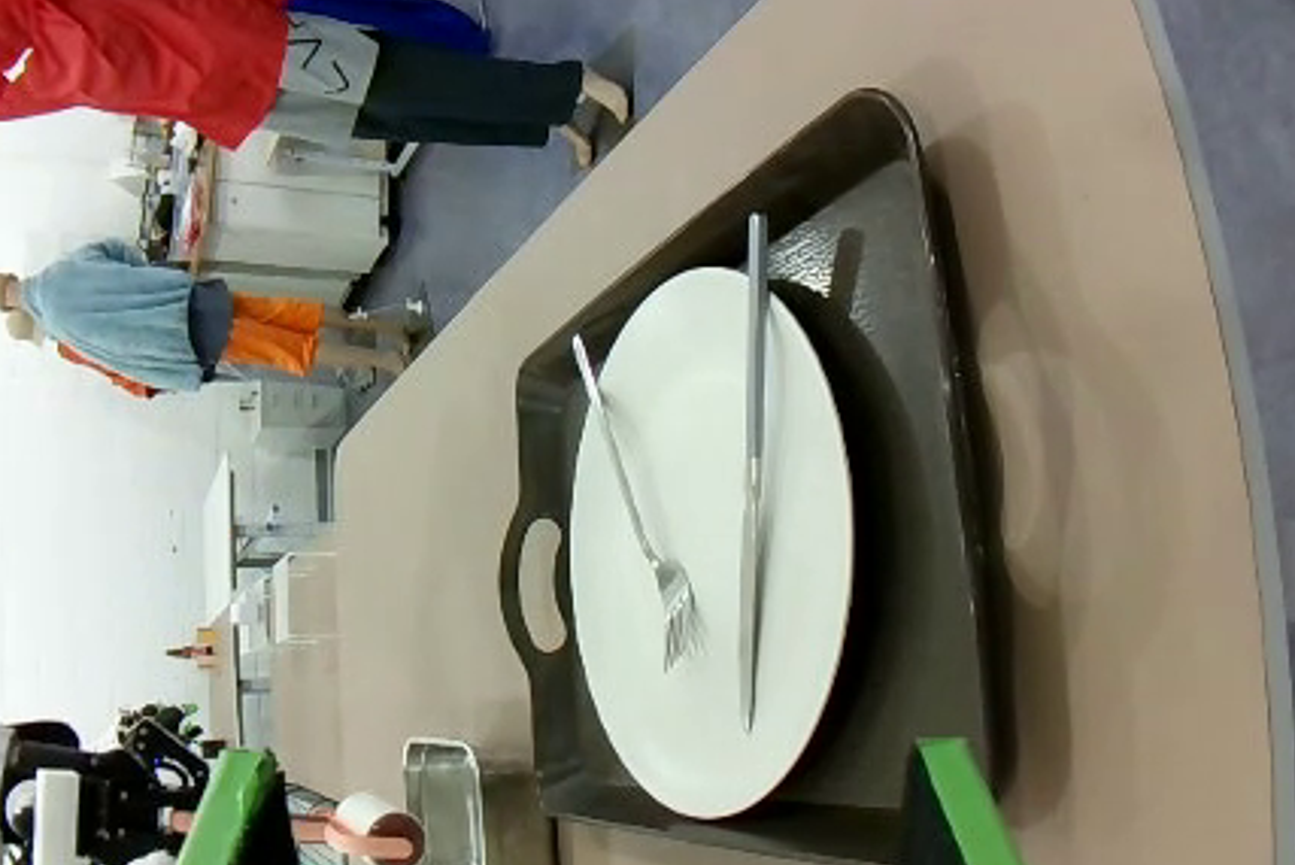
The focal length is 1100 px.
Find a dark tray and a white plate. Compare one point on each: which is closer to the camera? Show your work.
Dark tray: pixel (862, 235), depth ≈ 43.8 cm
White plate: pixel (671, 377), depth ≈ 55.1 cm
Depths: 43.8 < 55.1
Answer: dark tray
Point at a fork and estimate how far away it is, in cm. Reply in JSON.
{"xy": [671, 584], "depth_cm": 54.8}
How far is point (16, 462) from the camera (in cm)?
443.2
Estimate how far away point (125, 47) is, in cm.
196.5
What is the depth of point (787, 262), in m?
0.49
